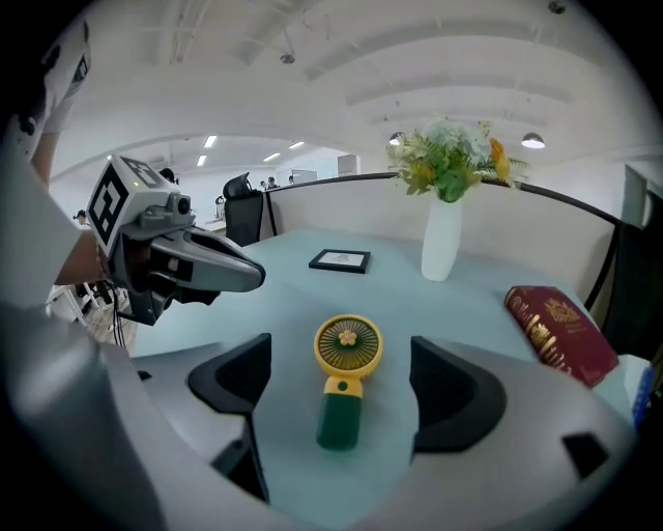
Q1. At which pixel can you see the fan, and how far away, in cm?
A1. 346,347, 15.7cm

